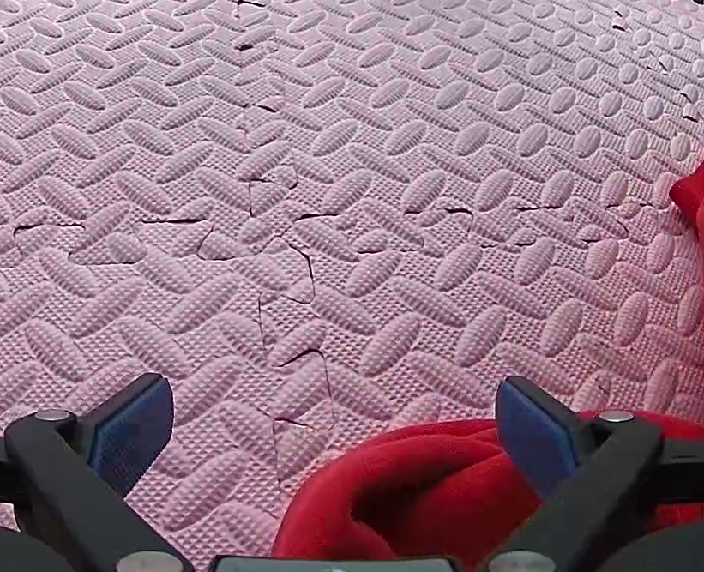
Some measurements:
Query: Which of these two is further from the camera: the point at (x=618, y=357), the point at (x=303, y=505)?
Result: The point at (x=618, y=357)
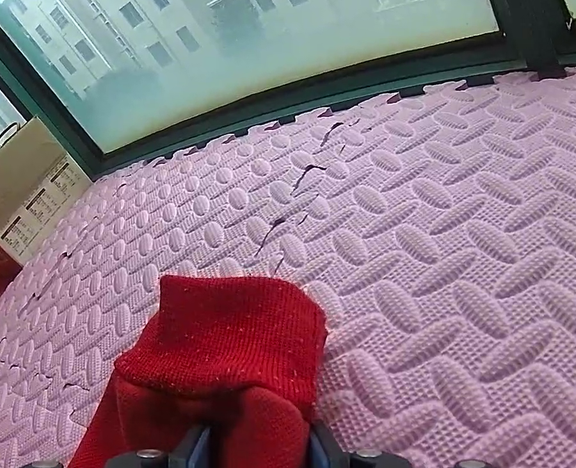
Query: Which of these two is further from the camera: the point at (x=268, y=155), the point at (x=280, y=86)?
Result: The point at (x=280, y=86)
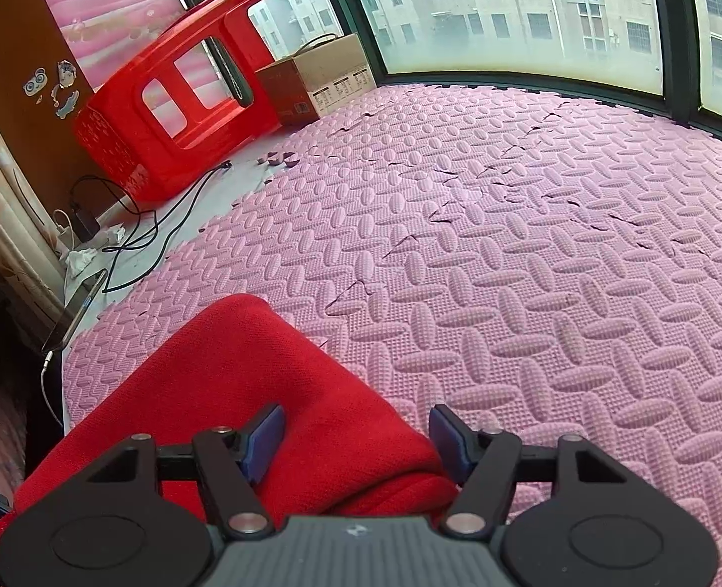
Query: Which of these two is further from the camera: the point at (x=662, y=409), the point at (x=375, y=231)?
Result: The point at (x=375, y=231)
